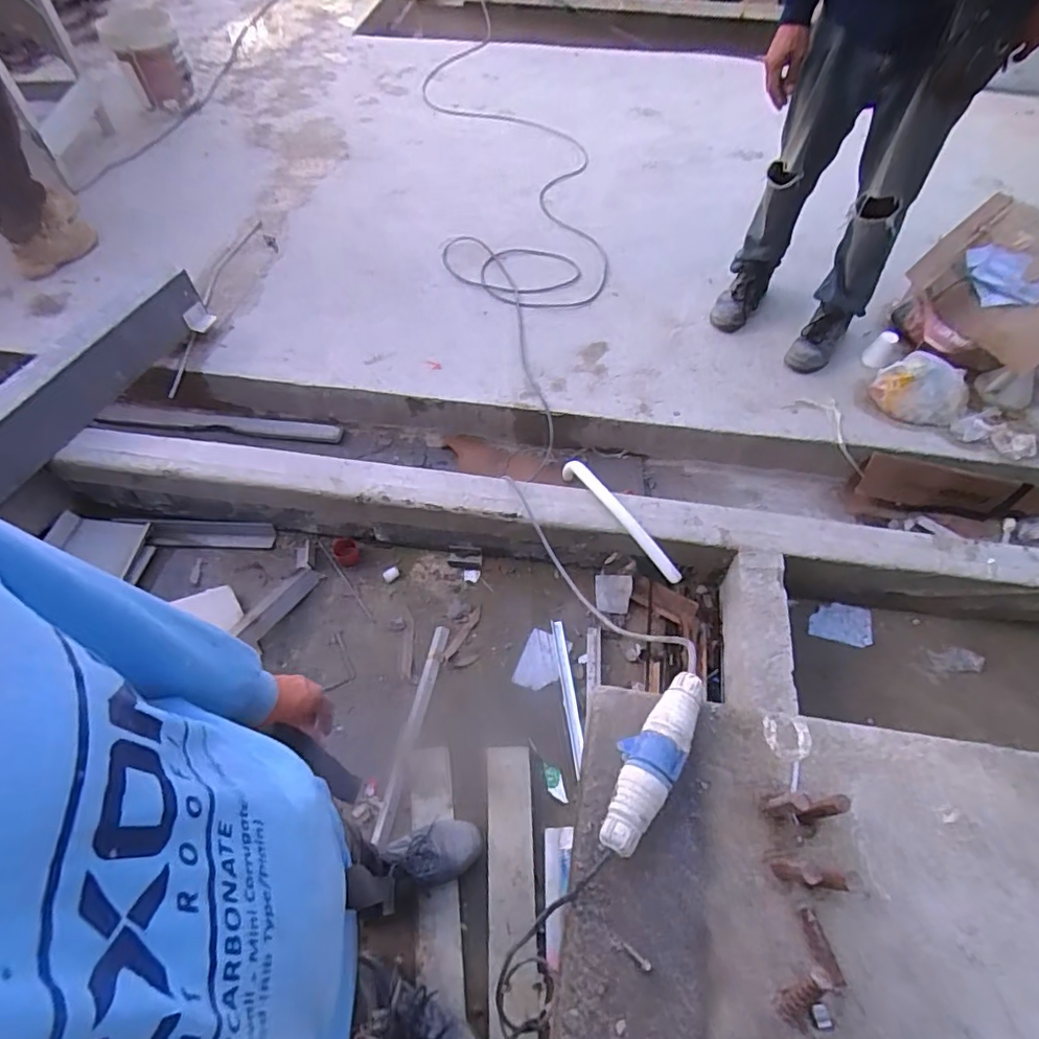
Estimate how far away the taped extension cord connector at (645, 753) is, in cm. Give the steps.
Opposite edges: (686, 670), (613, 853)
Actual size ≈ 20.7 cm
Size in the image = √((686 − 613)² + (853 − 670)²) = 197 px
Focal length ≈ 590 px
Depth = focal length × actual size / size in the image = 590 × 20.7 / 197 = 62.0 cm
